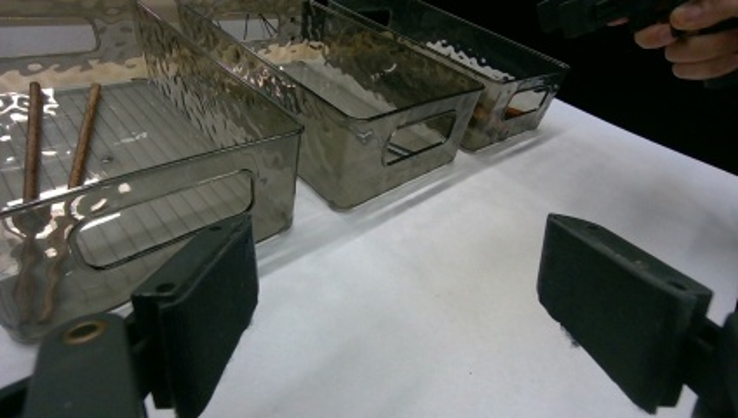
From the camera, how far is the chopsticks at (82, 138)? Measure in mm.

276 millimeters.

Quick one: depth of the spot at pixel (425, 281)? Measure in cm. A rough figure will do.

Around 24 centimeters.

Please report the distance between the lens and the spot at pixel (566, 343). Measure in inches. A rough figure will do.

Looks like 9 inches.

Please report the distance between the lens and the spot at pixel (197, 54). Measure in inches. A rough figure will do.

I'd estimate 11 inches.

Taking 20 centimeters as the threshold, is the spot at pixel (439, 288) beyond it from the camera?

Yes.

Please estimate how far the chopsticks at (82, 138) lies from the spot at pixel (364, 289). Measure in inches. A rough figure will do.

9 inches or so.

